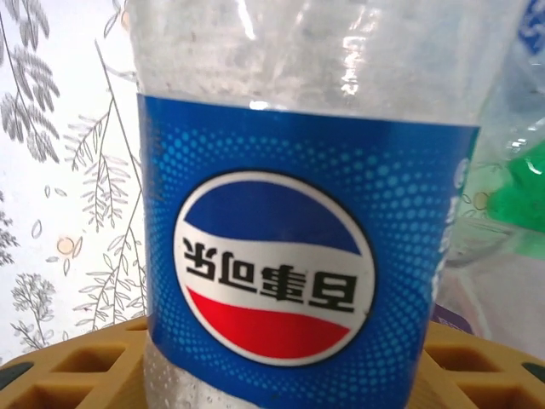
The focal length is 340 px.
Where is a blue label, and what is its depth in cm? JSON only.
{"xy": [300, 227], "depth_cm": 4.7}
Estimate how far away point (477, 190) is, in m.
0.179
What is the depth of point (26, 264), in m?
0.152
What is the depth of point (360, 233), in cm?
4.6
